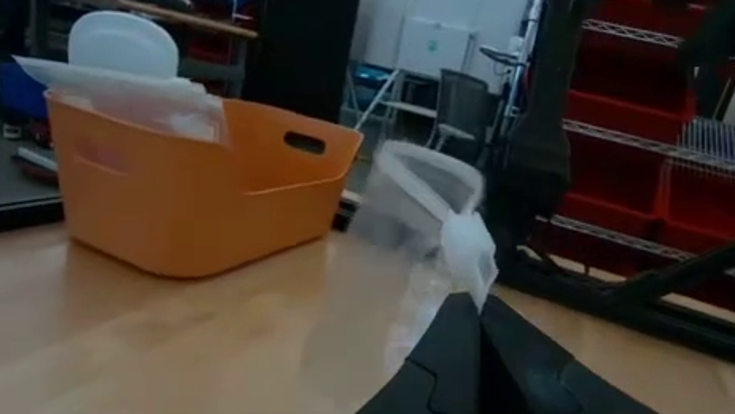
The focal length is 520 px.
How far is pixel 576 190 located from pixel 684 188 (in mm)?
374

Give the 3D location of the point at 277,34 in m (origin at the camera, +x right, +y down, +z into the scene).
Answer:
(-0.654, -1.277, 3.976)

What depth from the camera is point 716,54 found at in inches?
6.48

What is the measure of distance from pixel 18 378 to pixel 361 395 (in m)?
0.188

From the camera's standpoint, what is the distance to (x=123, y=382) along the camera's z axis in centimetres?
30.1

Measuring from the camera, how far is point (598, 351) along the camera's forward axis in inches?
17.43

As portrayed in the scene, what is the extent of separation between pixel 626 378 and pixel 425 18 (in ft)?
14.432

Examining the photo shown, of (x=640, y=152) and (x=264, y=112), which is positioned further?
(x=640, y=152)

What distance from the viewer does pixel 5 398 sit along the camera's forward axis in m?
0.275

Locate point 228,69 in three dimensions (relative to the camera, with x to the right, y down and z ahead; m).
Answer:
(-0.971, -0.969, 3.816)

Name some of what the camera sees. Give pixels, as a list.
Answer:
- clear bag [468, 250]

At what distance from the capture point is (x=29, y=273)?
402 mm

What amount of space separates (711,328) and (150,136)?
1.836ft

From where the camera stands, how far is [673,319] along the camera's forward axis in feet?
1.659

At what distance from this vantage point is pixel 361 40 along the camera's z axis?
15.436 ft

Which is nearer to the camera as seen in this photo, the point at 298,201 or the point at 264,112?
the point at 298,201

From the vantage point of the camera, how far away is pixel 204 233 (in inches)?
16.51
